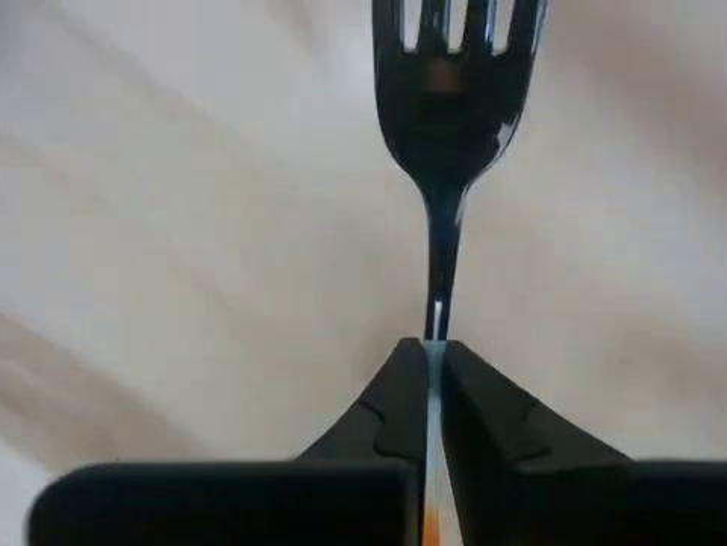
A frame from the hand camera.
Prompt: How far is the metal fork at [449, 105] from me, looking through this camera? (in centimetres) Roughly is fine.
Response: 10

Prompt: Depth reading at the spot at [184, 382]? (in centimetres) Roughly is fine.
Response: 19

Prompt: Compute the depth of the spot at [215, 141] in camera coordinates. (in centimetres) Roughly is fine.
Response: 18

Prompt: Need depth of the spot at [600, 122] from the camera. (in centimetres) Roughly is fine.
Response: 17

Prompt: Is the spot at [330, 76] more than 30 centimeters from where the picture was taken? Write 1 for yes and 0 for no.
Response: 0

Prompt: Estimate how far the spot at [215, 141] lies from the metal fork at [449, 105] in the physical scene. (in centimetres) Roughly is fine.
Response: 11

